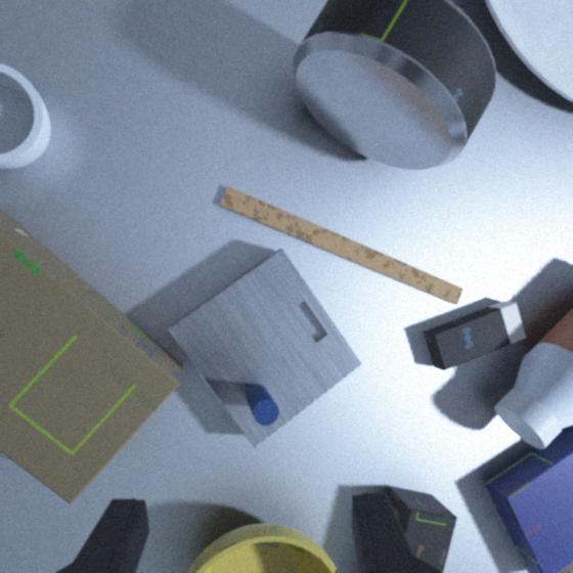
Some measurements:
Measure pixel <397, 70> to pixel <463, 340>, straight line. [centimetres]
14.7

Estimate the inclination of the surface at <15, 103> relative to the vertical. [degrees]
90

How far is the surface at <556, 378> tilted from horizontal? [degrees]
52

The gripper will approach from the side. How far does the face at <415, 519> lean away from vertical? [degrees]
90

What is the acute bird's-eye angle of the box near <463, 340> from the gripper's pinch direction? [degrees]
17

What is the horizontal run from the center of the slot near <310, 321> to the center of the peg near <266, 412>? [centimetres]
4.4

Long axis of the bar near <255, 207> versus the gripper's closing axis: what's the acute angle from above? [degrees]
23

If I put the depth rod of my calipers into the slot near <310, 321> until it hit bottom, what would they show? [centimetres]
0.4

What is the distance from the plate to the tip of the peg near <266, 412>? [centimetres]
2.9

